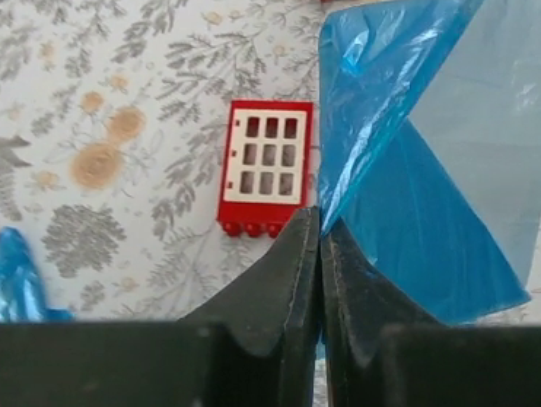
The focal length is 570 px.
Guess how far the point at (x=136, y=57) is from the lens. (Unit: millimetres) 498 mm
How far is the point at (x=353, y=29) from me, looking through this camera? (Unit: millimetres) 180 mm
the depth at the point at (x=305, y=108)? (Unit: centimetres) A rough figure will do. 43 cm
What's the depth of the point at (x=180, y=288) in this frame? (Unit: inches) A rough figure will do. 17 in
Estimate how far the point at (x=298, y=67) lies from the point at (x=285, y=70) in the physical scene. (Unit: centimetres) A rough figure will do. 1 cm
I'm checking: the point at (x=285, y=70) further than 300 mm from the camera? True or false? true
